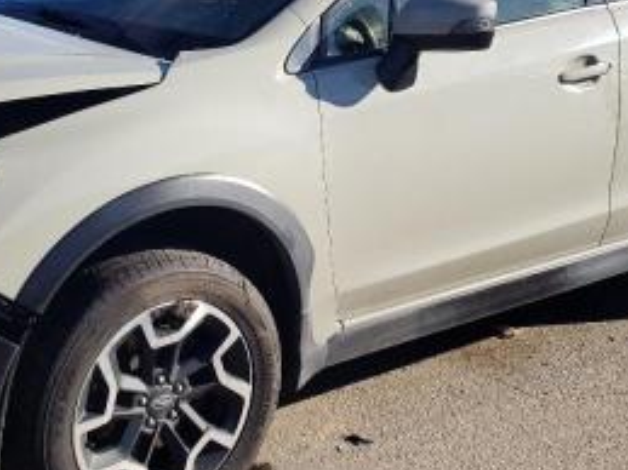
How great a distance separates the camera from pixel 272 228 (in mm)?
3403

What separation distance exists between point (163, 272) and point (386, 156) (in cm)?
80

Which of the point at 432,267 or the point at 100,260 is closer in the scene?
the point at 100,260

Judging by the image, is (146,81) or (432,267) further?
(432,267)

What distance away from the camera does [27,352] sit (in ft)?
9.90

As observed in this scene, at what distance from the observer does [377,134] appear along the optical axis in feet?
11.9

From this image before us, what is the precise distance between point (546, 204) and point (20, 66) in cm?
179

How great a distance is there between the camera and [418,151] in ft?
12.3

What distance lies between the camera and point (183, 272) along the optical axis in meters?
3.22

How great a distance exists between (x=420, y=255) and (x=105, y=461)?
3.72 ft

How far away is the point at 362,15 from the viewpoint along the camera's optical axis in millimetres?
3683

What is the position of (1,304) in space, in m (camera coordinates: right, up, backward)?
(-0.70, -0.15, -2.92)

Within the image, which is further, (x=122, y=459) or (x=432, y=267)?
(x=432, y=267)

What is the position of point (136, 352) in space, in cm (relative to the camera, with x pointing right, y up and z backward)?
(-43, -29, -324)

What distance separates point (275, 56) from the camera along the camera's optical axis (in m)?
3.47

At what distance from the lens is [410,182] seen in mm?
3742

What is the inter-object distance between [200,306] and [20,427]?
0.54 meters

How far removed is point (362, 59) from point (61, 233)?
1.07 metres

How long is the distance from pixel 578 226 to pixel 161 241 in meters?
1.61

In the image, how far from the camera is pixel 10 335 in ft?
9.65

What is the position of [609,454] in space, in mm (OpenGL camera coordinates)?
(877, -651, -4017)
